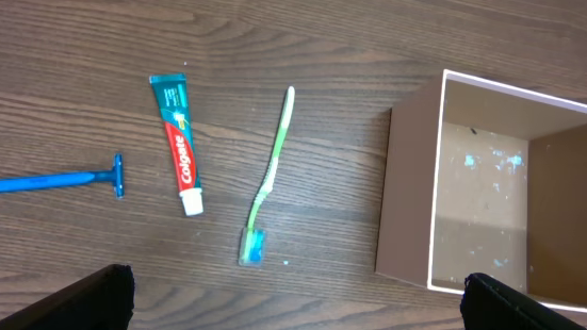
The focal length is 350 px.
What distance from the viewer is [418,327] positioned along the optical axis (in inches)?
14.07

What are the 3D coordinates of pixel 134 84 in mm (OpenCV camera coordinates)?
(-161, -82, 351)

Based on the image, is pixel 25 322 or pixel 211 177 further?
pixel 211 177

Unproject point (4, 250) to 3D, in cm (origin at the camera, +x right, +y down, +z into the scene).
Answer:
(-25.4, 7.5, 30.4)

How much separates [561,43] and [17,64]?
0.651 meters

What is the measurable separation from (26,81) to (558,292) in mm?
573

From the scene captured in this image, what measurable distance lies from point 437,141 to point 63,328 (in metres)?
0.279

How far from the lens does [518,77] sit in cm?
43.9

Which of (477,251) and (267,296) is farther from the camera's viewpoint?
(477,251)

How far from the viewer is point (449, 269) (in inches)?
14.72

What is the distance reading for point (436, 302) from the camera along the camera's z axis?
14.39 inches

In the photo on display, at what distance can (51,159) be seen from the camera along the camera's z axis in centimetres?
32.4

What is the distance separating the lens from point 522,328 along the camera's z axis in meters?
0.070

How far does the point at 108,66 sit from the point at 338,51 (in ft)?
0.810

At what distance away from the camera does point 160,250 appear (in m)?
0.327

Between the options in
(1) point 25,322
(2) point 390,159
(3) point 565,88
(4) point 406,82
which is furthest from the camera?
(3) point 565,88

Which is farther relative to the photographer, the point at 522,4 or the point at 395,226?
the point at 522,4

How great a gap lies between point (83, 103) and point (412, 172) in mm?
324

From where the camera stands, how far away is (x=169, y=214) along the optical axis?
334 millimetres

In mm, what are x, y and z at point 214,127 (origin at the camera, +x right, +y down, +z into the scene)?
(-81, -39, 357)

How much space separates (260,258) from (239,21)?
10.09 inches

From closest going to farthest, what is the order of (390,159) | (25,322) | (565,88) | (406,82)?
(25,322) → (390,159) → (406,82) → (565,88)

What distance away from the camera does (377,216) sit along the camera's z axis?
0.372 m
